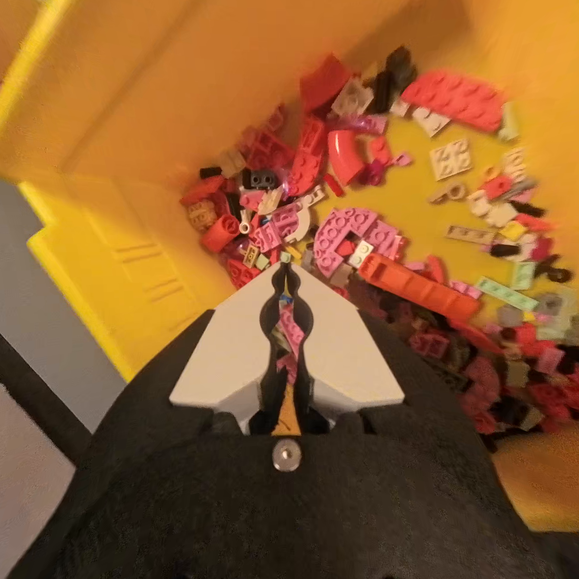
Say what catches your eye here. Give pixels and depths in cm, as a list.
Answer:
- pink curved plate [341, 235]: 15.1 cm
- yellow bin [125, 156]: 12.5 cm

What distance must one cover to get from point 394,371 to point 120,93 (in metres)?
0.143

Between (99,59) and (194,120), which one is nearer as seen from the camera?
(99,59)

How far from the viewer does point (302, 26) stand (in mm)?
105

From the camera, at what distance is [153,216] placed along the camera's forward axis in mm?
149

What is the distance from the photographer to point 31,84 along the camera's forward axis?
0.079m

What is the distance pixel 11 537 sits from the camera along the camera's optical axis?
1.539 m

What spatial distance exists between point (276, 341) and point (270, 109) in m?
0.154

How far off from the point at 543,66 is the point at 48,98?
185 millimetres

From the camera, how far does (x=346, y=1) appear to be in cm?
10.3

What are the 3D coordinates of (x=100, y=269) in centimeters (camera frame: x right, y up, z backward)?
(-8.8, 0.9, -11.3)

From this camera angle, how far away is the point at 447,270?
15.0cm

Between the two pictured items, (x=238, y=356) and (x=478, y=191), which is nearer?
(x=238, y=356)

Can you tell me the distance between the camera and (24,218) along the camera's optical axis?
0.239 metres

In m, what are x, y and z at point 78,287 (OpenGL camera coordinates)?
(-0.090, 0.001, -0.103)

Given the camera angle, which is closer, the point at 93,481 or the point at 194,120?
the point at 93,481

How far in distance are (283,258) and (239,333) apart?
96 mm

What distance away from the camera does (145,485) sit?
4.6 cm
